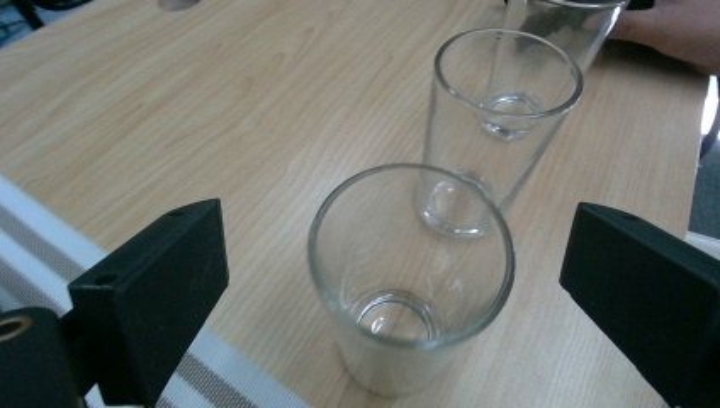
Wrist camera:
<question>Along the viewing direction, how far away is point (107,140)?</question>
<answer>That's 294 millimetres.</answer>
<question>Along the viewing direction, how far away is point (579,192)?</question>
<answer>That's 254 millimetres.</answer>
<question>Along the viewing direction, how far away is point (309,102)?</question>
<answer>That's 312 millimetres.</answer>
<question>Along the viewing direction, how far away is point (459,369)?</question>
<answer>That's 193 millimetres.</answer>
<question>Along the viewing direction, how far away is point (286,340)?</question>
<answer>That's 204 millimetres.</answer>
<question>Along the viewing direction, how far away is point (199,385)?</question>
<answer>That's 192 millimetres.</answer>
